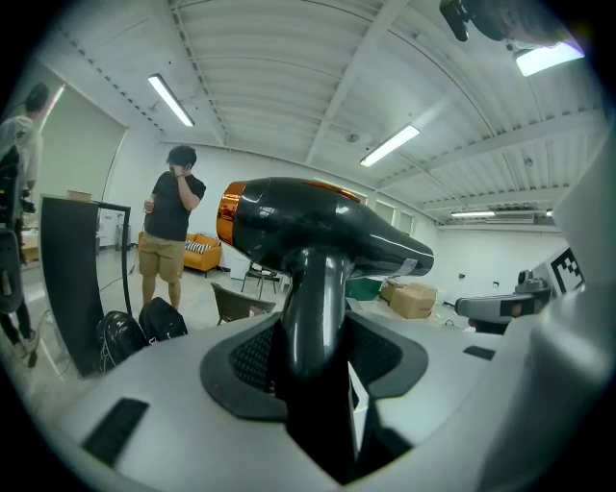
Operator: What is the depth value of the spot at <197, 306>?
A: 3.1 metres
B: 1.4 metres
C: 0.7 metres
D: 0.3 metres
Robot: B
Operator: Which one's further back, the spot at <439, 258> or the spot at <377, 304>?
A: the spot at <377, 304>
B: the spot at <439, 258>
Robot: B
Operator: Is it the case that the spot at <371, 131> is closer to the camera than the spot at <231, 286>?
A: Yes
B: No
Robot: A
Operator: How far back from the lens is the spot at <330, 156>?
A: 4.4 metres
B: 2.6 metres
Robot: B
Operator: What's the camera depth reading for the spot at <218, 127>?
A: 3.4 metres
B: 1.9 metres
Robot: B
